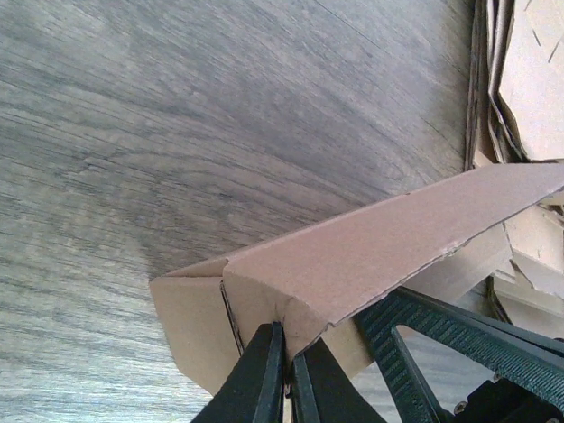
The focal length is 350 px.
depth from camera for point (148, 133)
(Unit: mm) Digits only. -> 191
Give the depth of point (41, 246) relative to the camera. (Unit: mm) Digits only. -> 158
Let me know how far beyond point (187, 224) point (328, 114) sits along the viewing direction. (Unit: mm) Digits only. -> 70
For this image, determine the depth of point (542, 289). (Unit: mm) Digits only. -> 336
